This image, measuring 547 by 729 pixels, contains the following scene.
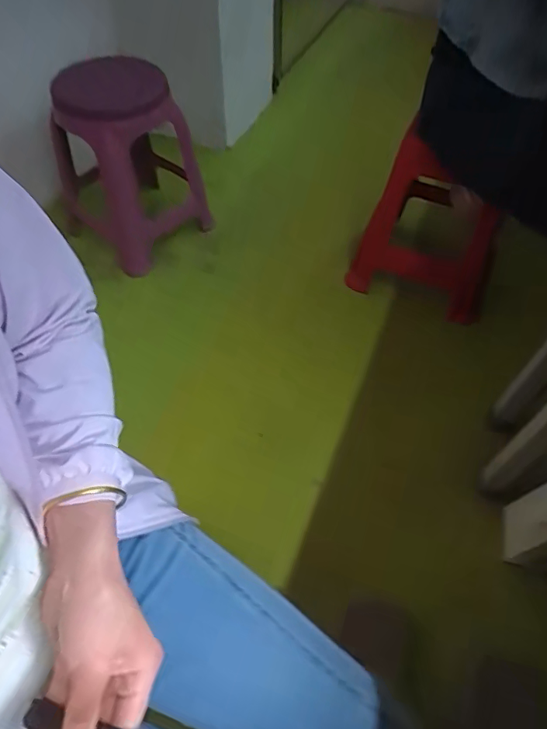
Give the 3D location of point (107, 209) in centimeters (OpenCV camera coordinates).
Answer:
(-45.9, -42.9, 133.5)

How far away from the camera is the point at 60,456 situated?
342 mm

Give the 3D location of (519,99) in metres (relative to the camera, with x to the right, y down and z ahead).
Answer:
(0.493, -0.531, 0.971)

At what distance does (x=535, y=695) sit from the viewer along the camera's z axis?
2.793 ft

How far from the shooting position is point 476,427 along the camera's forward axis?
1011mm

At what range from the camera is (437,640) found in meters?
0.927

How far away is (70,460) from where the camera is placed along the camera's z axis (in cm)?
34.1

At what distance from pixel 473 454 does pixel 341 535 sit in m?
0.327

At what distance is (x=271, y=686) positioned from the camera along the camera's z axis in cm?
44.1

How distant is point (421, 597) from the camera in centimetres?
94.0

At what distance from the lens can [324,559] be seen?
1.020 metres

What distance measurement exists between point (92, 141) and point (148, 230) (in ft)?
0.868

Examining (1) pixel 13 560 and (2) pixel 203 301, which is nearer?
(1) pixel 13 560

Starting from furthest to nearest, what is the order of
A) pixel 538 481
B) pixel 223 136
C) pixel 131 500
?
1. pixel 223 136
2. pixel 538 481
3. pixel 131 500

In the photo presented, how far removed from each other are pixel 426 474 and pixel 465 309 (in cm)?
76.0

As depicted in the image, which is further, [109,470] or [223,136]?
[223,136]

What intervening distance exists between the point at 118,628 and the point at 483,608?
819mm

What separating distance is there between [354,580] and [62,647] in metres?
0.799

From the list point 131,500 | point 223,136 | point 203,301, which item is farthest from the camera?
point 223,136

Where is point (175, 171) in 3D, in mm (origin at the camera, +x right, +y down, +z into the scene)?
(-296, -586, 1465)

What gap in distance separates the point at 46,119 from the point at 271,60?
981 millimetres

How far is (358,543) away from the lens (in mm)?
997

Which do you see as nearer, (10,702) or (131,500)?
(10,702)
